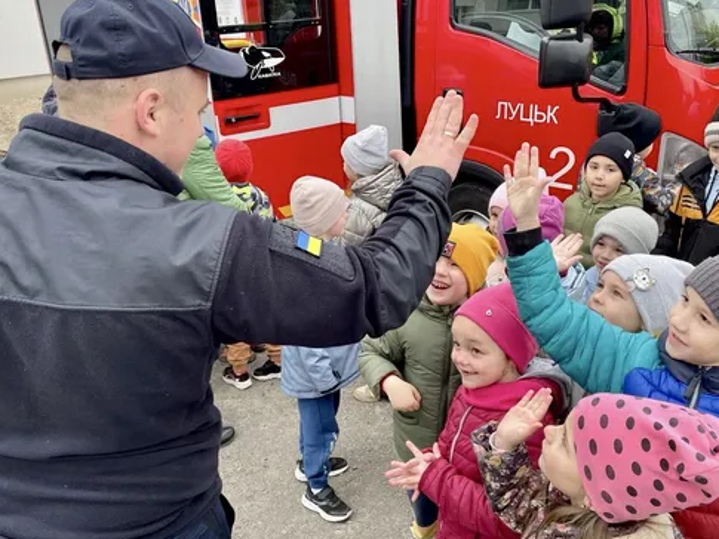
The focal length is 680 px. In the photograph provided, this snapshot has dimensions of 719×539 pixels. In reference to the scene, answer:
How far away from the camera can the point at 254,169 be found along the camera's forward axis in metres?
4.77

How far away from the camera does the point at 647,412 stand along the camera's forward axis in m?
1.23

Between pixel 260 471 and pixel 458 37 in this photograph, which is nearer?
pixel 260 471

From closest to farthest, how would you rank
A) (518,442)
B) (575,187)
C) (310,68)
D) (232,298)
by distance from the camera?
(232,298) → (518,442) → (575,187) → (310,68)

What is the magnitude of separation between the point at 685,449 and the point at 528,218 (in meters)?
0.73

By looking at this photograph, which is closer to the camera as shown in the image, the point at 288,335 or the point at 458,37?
the point at 288,335

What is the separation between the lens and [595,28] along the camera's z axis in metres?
3.88

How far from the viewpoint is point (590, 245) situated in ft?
10.0

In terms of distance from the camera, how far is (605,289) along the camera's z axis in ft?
6.87

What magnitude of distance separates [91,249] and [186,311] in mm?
183

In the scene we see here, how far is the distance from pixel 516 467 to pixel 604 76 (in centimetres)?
295

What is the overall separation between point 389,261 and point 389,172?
277 centimetres

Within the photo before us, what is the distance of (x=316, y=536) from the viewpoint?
295 cm

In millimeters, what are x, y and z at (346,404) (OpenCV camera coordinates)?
(-76, 778, 3899)

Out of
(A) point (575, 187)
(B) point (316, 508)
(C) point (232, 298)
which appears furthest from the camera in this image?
(A) point (575, 187)

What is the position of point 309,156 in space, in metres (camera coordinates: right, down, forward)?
(-0.37, -0.84, 5.03)

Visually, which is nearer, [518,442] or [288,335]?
[288,335]

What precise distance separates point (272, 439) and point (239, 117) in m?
2.21

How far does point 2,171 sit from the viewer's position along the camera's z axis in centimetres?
122

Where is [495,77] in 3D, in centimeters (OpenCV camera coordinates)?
(85, -120, 423)

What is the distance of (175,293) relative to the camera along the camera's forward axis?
111 centimetres

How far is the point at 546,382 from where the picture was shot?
1.92 m

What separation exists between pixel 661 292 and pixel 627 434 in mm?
867
